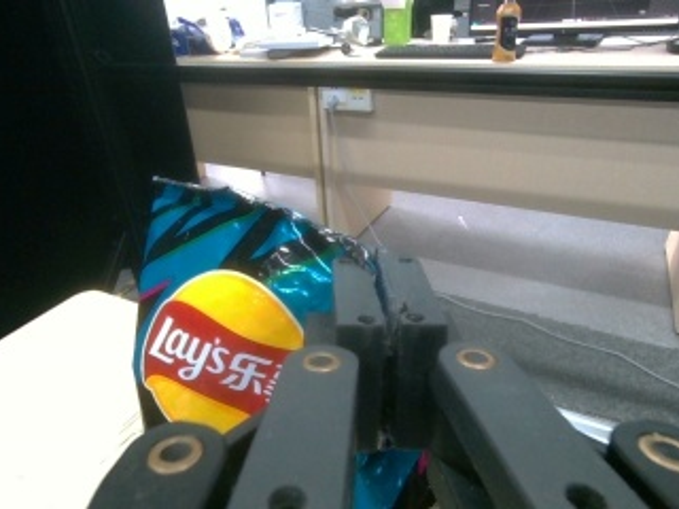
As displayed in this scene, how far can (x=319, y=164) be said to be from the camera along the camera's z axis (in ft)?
5.287

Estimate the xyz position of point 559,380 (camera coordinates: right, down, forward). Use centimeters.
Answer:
(59.5, 34.3, 126.0)

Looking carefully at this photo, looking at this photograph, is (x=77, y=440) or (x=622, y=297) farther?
(x=622, y=297)

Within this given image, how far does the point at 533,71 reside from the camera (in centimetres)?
78.3

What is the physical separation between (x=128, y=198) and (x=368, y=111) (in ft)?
2.560

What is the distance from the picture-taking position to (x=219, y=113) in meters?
1.714

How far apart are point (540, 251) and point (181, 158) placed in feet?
4.460

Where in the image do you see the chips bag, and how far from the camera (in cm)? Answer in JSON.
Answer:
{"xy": [217, 329], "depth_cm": 12.5}

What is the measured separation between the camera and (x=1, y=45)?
1056 millimetres

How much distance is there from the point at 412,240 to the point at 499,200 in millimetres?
554

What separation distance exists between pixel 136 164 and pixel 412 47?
3.045 ft

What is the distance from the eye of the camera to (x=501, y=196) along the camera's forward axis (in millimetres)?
1413

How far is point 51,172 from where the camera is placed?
1.217 m

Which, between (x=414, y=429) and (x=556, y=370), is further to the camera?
(x=556, y=370)

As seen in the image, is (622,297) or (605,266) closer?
(622,297)

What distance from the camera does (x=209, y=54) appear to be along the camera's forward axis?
1729 millimetres

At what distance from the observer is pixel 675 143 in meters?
1.148

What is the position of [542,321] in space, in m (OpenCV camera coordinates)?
(0.636, 0.210, 1.460)
